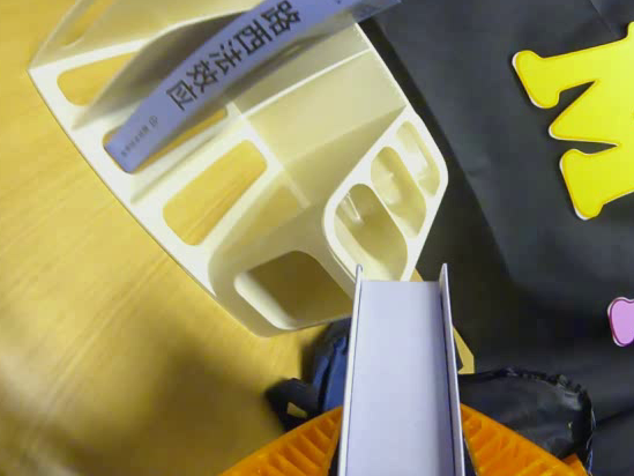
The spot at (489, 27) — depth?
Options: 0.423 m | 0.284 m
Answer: 0.423 m
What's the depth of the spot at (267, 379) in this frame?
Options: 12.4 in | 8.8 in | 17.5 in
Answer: 12.4 in
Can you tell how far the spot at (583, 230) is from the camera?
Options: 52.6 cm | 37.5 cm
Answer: 52.6 cm
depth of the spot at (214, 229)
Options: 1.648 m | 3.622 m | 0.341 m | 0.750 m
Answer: 0.341 m
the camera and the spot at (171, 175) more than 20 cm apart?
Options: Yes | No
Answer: Yes
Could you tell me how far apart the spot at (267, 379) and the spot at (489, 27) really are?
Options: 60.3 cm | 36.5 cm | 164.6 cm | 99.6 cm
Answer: 60.3 cm
